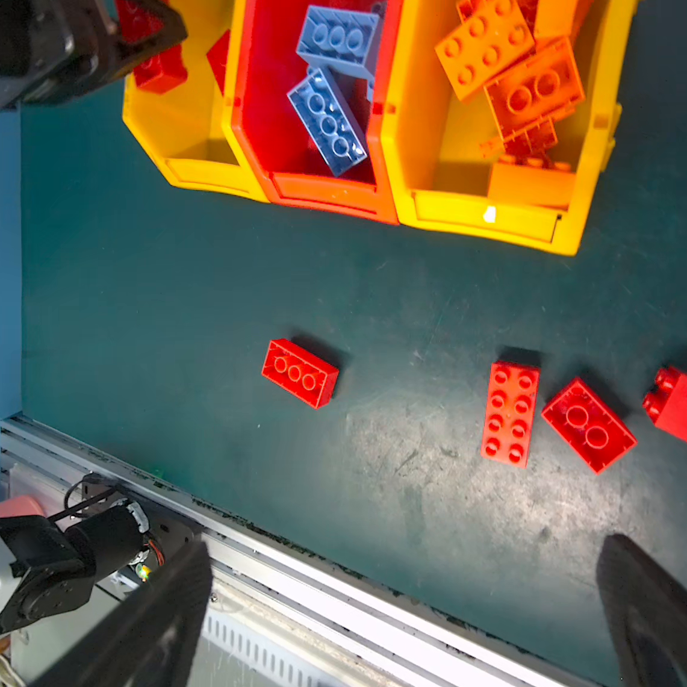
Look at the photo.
In the camera image, if the gripper moves a little to the left, is it moving toward or away from the orange brick at [533, 182]?
Answer:
Away from
An arrow in the image starts at the blue brick at [317, 99] and ends at the orange brick at [533, 182]. Ignoring vertical movement, which way does it point, left or right?
Answer:
Right
